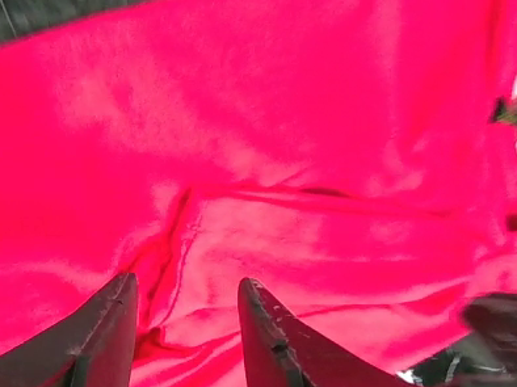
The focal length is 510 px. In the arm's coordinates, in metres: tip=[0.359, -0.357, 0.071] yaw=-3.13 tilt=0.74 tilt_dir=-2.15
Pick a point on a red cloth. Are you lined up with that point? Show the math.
Red cloth: pixel (284, 129)
Spot straight below the gripper: (122, 241)
Error right in the picture ≈ 0.071 m
Error up in the picture ≈ 0.040 m
Picture right, in the arm's axes = (cos(yaw), sin(yaw)) = (cos(-3.13), sin(-3.13)) = (-1.000, -0.012)
Picture up, in the arm's axes = (-sin(yaw), cos(yaw)) = (0.012, -1.000)
Move = error right * picture right + error up * picture up = 0.071 * (-1.000, -0.012) + 0.040 * (0.012, -1.000) = (-0.071, -0.041) m
Goal = tip + move = (0.359, -0.357) + (-0.071, -0.041) = (0.288, -0.398) m
Distance to move = sqrt((-0.071)^2 + (-0.041)^2) = 0.082 m
Lined up (within 0.02 m)? 0.082 >= 0.02, so no
